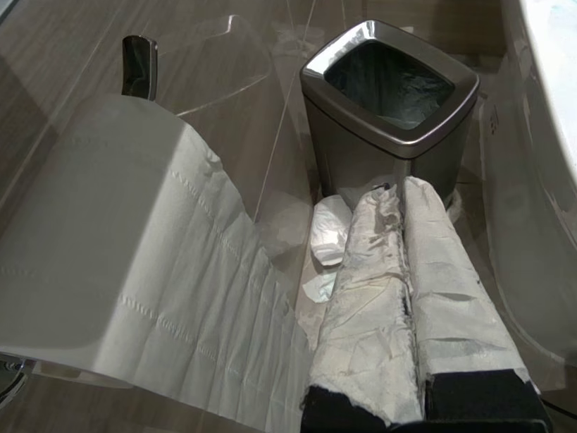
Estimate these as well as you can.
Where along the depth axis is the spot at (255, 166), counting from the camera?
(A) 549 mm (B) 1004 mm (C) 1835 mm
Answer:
A
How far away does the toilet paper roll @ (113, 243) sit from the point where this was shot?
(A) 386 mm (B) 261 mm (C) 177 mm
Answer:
C
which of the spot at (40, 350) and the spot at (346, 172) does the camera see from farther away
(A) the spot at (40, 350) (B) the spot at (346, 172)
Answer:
B
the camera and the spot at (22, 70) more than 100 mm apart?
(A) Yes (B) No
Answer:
A
